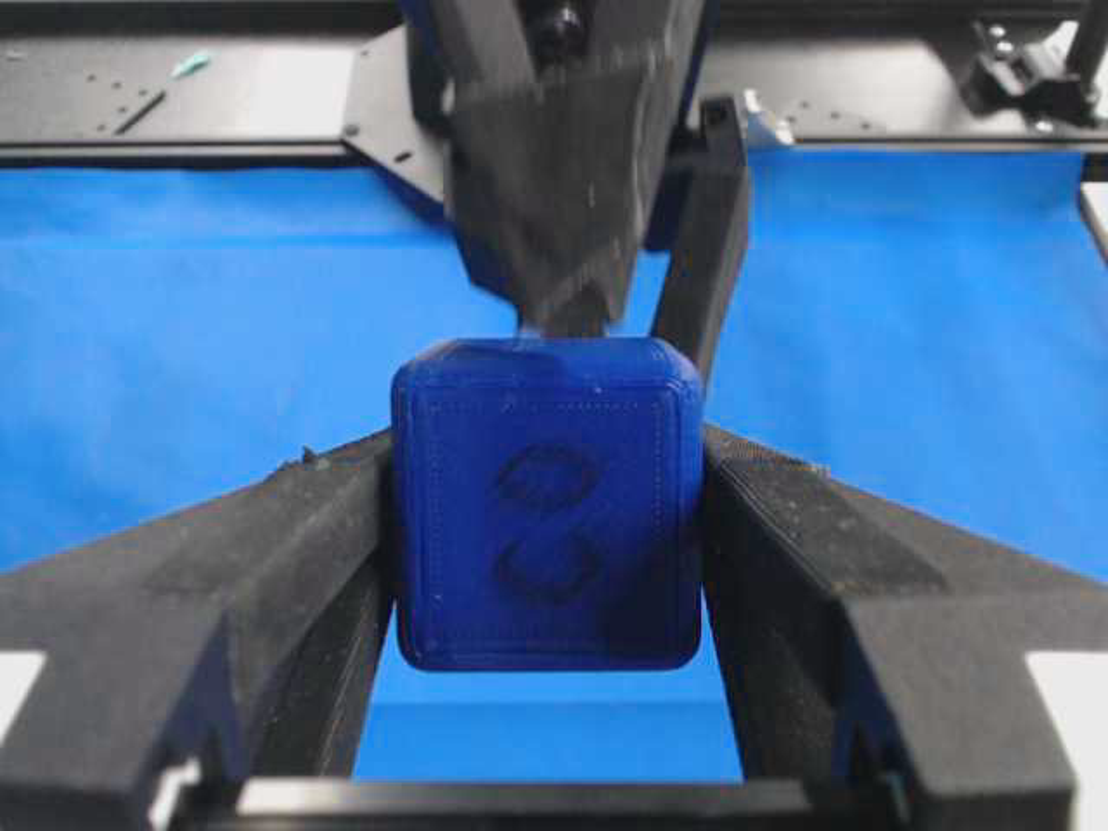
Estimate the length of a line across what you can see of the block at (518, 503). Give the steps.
Physical span: about 3.6 cm
Edge pixels: (393, 503), (698, 503)
Span in pixels = 698 - 393 = 305 px
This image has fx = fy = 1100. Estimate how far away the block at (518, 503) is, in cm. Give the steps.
Distance from the camera = focal length * physical span / span in pixels = 1100 * 3.6 / 305 = 13.0 cm
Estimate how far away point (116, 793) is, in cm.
7.3
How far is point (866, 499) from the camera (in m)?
0.122
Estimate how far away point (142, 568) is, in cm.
10.0
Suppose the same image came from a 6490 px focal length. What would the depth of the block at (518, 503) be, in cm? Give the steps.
Distance from the camera = focal length * physical span / span in pixels = 6490 * 3.6 / 305 = 76.6 cm
